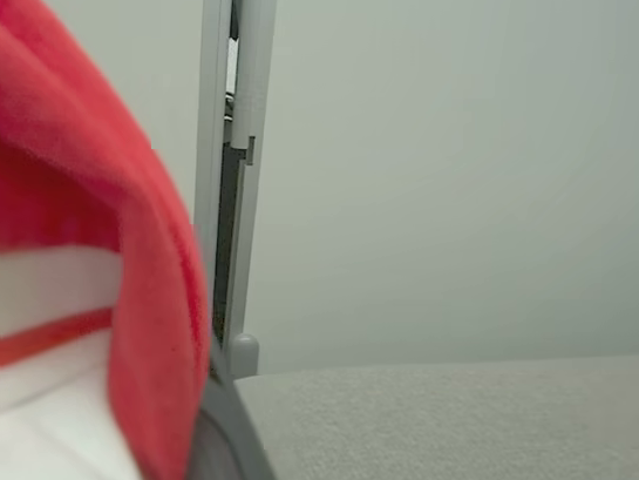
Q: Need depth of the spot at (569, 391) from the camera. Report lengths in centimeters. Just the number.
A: 50
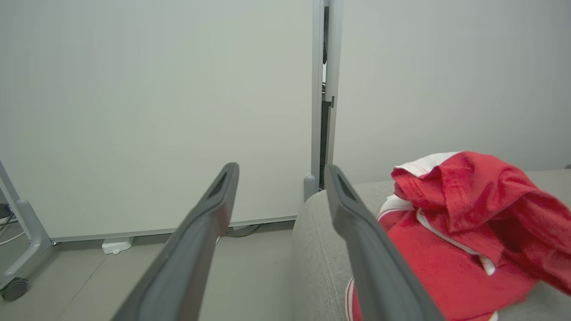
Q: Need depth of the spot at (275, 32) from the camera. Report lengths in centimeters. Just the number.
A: 56
